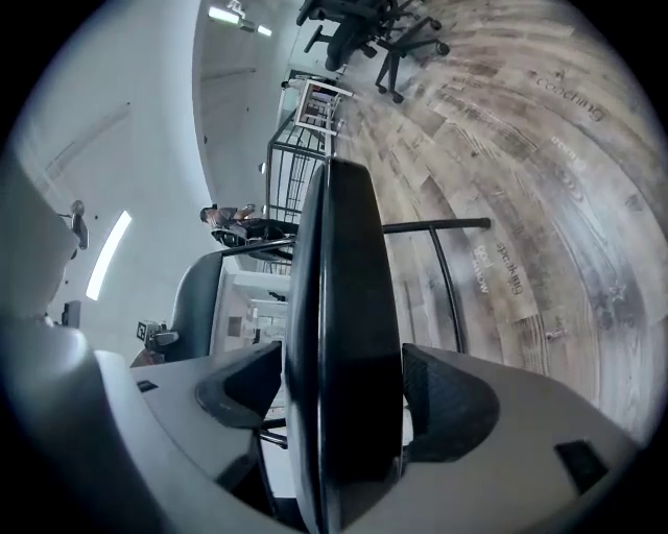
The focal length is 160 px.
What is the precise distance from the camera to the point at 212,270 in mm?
409

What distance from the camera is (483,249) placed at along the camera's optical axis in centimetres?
30.7

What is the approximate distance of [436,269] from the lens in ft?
1.457

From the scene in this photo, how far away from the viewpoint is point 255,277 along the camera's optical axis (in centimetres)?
80.0

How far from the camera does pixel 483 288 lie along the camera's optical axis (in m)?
0.301

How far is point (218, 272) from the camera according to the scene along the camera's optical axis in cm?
40.8

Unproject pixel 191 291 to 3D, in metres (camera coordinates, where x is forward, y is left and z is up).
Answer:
(0.402, 0.472, -0.078)

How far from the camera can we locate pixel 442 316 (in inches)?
15.81

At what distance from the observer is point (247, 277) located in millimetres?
781

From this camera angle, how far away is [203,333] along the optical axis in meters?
0.360
